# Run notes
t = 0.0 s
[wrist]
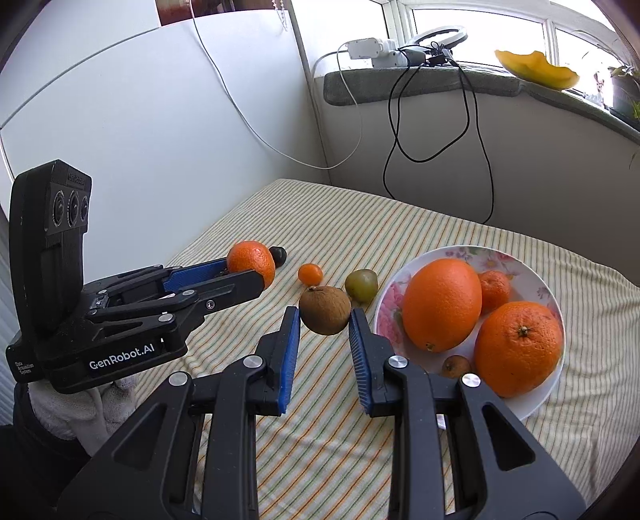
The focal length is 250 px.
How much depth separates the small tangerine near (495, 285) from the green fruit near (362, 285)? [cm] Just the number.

5.7

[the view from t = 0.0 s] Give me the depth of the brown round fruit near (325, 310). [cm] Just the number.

11.3

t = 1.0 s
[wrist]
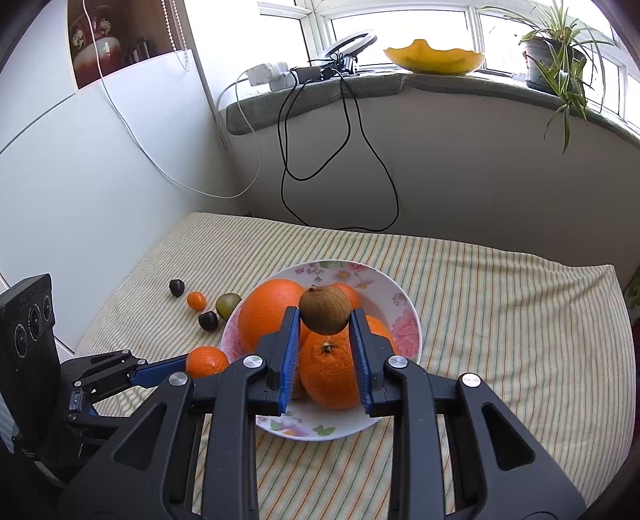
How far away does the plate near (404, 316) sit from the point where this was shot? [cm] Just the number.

19.5

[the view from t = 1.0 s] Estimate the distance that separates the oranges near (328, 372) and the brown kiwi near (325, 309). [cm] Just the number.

5.7

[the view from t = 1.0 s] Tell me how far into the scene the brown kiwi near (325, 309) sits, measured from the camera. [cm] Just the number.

11.1

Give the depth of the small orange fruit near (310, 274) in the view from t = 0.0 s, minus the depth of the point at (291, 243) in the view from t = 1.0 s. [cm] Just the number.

-8.2

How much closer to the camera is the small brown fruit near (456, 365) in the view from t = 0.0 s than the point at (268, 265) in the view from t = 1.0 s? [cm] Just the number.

17.5

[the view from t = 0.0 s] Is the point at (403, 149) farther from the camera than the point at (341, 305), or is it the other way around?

point at (403, 149)

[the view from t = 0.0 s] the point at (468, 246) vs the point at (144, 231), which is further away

point at (144, 231)

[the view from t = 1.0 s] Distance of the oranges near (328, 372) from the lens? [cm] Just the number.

14.1

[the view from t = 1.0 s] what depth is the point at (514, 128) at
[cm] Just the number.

26.9

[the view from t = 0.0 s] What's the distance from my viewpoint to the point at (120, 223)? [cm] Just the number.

28.8

